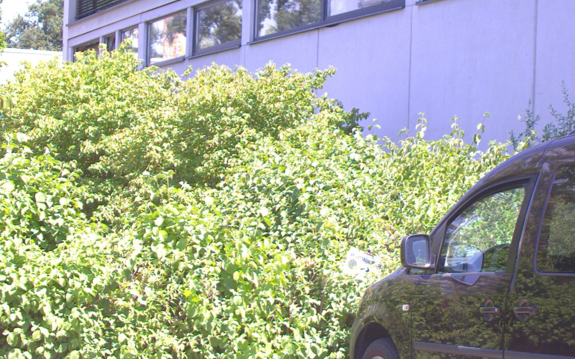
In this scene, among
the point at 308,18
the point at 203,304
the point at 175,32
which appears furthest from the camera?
the point at 175,32

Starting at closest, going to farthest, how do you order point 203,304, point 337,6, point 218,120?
1. point 203,304
2. point 218,120
3. point 337,6

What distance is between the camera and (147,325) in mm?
9067

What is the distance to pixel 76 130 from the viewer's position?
877 inches

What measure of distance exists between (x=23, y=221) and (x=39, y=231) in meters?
0.13

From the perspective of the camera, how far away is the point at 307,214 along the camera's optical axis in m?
12.4

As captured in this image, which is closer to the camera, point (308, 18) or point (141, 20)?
point (308, 18)

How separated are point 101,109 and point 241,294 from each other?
12588 mm

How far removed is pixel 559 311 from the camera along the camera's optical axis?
6.82 meters

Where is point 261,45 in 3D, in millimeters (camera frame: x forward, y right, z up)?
(23488, -424, 2204)

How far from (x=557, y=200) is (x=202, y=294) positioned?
10.0 feet

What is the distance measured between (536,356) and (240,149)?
34.3 ft

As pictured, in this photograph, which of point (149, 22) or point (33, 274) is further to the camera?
point (149, 22)

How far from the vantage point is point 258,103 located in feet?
54.7

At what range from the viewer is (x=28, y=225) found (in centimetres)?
895

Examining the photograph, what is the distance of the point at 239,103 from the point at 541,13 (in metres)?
3.56

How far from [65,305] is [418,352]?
2.17 m

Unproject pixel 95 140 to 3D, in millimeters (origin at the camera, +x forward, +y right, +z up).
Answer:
(23333, -3144, 627)

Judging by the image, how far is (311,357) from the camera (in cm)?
935

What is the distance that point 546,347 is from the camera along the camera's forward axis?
22.9 feet

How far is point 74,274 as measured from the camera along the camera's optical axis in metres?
8.74

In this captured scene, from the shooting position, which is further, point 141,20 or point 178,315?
point 141,20

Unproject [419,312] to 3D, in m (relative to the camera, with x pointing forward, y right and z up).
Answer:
(8.16, 0.76, -0.76)
